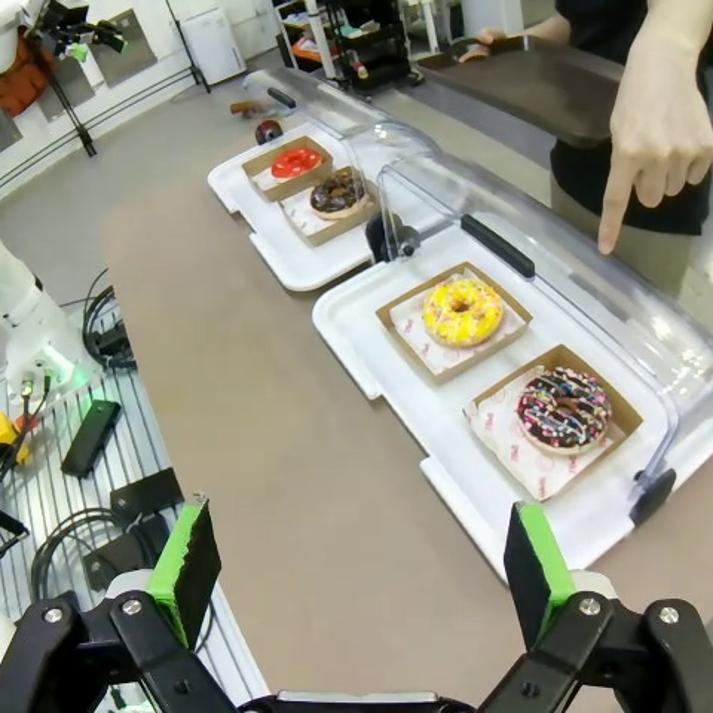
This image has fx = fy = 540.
Query: If a banner gradually covered the image from the bottom up, which of the yellow donut near (462,312) or the dark sprinkled donut near (340,192) would be hidden first?
Result: the yellow donut
Query: Should I advise someone starting from the yellow donut near (462,312) to search to the left in the image for the dark sprinkled donut near (340,192)?
Result: yes
Query: Would nudging the dark sprinkled donut near (340,192) leftward in the camera's view give it more room from the yellow donut near (462,312)?
Result: yes
